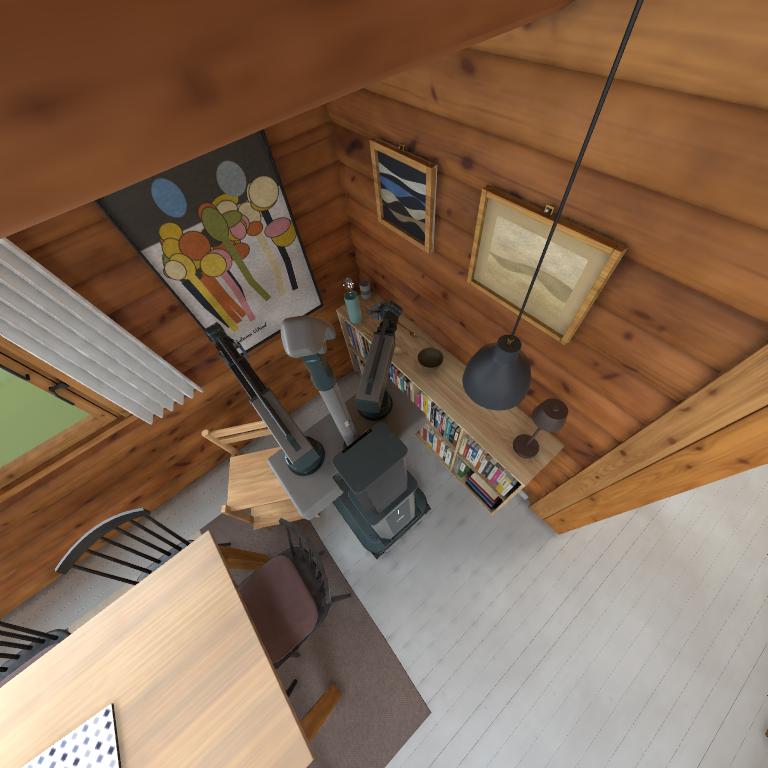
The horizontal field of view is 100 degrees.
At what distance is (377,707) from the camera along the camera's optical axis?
1.69 meters

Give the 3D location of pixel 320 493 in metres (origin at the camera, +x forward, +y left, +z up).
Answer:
(1.161, 0.229, -0.395)

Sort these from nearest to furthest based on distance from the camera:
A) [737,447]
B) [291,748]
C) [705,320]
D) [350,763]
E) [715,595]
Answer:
[705,320], [737,447], [291,748], [350,763], [715,595]

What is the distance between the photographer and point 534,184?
87.5cm

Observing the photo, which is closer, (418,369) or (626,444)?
(626,444)

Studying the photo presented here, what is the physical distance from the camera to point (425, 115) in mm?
1033

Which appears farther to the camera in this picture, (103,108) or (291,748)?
(291,748)

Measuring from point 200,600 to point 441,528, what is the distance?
4.523ft

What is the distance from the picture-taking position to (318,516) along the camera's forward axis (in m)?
2.19

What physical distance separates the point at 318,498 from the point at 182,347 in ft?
3.73

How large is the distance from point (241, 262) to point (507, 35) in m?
1.29

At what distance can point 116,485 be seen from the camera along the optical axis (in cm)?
197.7

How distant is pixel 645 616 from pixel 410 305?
2171 mm

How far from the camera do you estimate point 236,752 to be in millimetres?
1111

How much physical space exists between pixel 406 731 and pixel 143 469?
207.6 cm

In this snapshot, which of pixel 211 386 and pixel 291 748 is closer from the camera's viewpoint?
pixel 291 748

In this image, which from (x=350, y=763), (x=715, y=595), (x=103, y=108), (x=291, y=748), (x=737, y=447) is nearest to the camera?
(x=103, y=108)

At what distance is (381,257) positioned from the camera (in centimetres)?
175.7

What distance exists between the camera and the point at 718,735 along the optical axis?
5.037ft

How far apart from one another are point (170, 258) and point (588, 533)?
2.71 metres

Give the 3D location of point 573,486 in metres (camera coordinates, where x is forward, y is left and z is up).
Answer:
(1.564, -0.921, -0.498)

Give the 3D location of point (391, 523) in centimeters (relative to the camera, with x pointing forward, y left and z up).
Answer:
(153.6, -3.6, -66.6)

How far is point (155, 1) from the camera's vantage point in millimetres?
290
